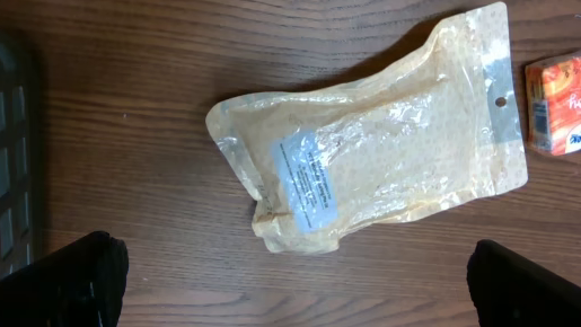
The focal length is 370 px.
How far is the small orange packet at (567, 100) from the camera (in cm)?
29.4
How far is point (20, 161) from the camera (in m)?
0.230
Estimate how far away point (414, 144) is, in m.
0.271
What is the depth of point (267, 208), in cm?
28.0
